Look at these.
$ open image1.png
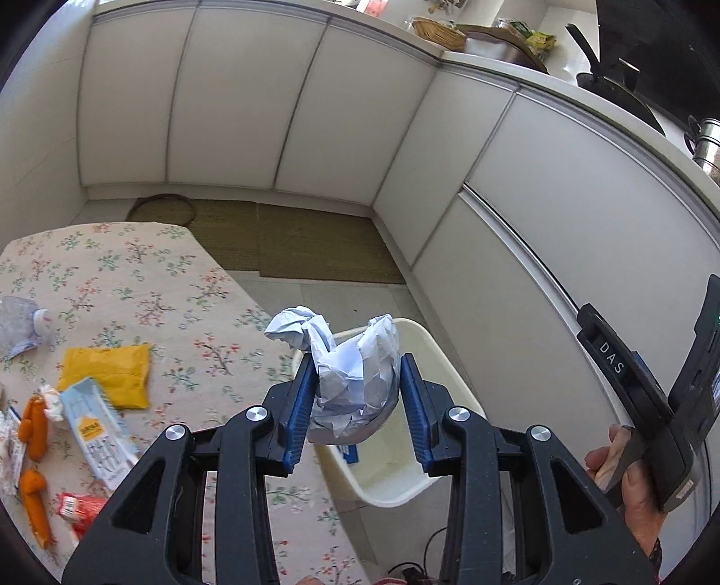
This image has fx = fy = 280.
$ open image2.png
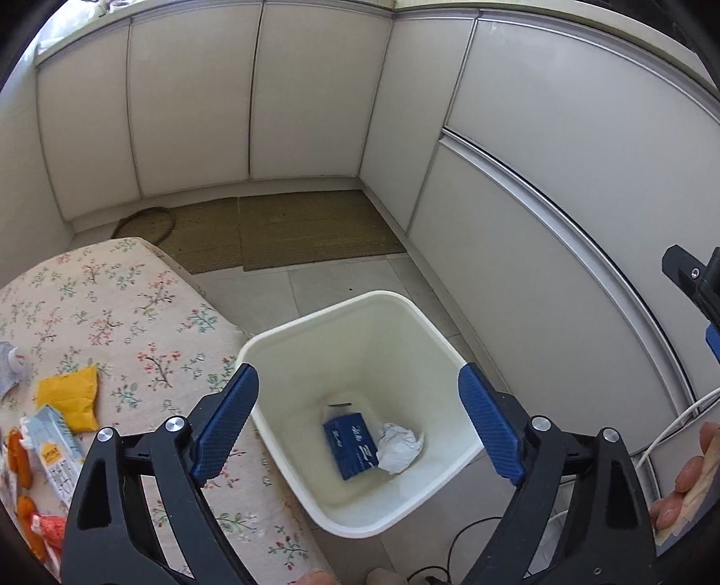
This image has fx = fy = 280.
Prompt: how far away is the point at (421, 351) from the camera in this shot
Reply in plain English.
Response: Close to 13.7 in.

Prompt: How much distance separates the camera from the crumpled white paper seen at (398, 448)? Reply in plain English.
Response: Close to 14.2 in.

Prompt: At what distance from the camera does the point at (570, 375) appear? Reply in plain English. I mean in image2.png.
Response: About 13.6 in.

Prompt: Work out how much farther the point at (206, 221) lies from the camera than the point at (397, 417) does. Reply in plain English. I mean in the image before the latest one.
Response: Roughly 12.3 in farther from the camera.

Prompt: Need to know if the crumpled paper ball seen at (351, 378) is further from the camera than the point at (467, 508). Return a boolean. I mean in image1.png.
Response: true

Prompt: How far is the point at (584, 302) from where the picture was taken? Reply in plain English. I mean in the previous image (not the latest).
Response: Its depth is about 15.0 in.

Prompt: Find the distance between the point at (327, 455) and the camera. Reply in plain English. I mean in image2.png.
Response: About 15.3 in.

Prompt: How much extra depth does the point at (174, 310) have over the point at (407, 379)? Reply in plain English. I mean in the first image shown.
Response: 7.7 in, approximately.

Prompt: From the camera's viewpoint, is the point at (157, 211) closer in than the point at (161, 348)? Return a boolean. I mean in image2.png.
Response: false

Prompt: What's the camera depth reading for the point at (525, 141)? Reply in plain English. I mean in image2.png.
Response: The point at (525, 141) sits about 14.1 in away.

